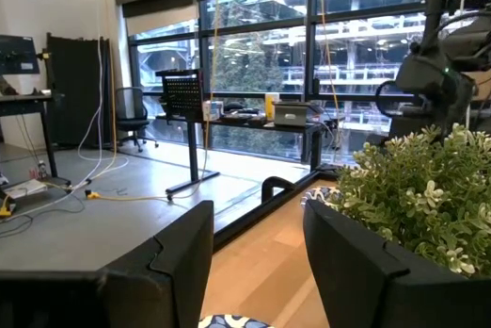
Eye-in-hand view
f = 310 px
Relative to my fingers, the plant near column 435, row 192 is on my right.
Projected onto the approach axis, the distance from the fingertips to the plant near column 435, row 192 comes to 0.112 m.
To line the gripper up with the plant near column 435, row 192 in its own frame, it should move 0.144 m to the right and 0.045 m down.
